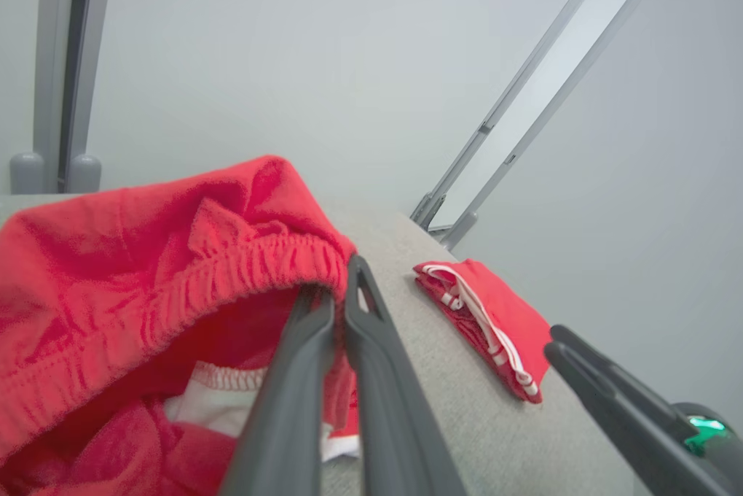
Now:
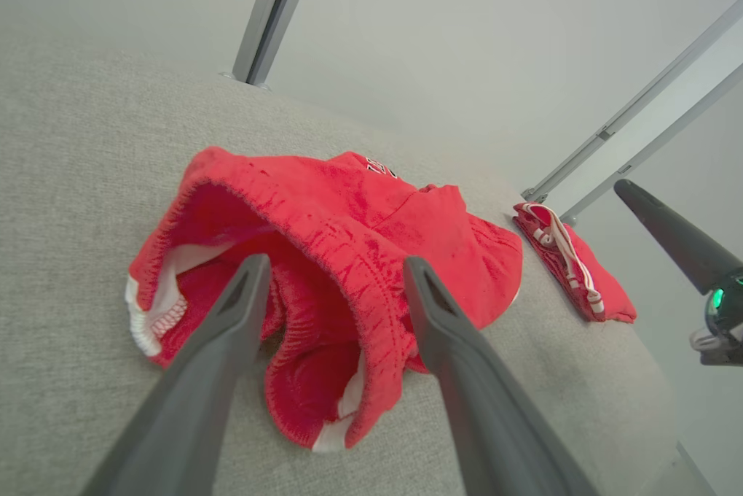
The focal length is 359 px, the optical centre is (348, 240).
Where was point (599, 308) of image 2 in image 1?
[533, 390]
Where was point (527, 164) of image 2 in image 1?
[420, 170]
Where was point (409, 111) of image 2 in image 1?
[283, 144]
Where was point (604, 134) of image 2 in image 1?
[484, 128]
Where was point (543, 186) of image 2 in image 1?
[441, 187]
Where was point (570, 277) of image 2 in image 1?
[492, 351]
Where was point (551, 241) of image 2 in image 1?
[462, 305]
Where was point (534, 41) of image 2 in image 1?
[400, 51]
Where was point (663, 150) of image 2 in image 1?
[541, 137]
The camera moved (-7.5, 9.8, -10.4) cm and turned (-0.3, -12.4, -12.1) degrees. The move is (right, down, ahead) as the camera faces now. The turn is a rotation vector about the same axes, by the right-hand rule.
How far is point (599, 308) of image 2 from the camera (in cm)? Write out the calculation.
In image 1: (533, 390)
Lens distortion: small
Corrected for the turn = (533, 390) rotated by (0.3, 12.4, 12.1) degrees = (601, 458)
Parallax in y = 458 - 308 = 150 px
Pixels from centre = 458 - 240 = 218 px
Depth = (focal length · move down - pixels from centre · move ahead) / parallax = (359 · 9.8 - 218 · (-10.4)) / 150 = (3518.2 - (-2267.2)) / 150 = 5785.4 / 150 = 38.6 cm
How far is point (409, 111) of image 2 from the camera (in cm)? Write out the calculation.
In image 1: (283, 144)
Lens distortion: small
Corrected for the turn = (283, 144) rotated by (0.3, 12.4, 12.1) degrees = (382, 140)
Parallax in y = 140 - 111 = 29 px
Pixels from centre = 140 - 240 = -100 px
Depth = (focal length · move down - pixels from centre · move ahead) / parallax = (359 · 9.8 - (-100) · (-10.4)) / 29 = (3518.2 - 1040) / 29 = 2478.2 / 29 = 85.5 cm
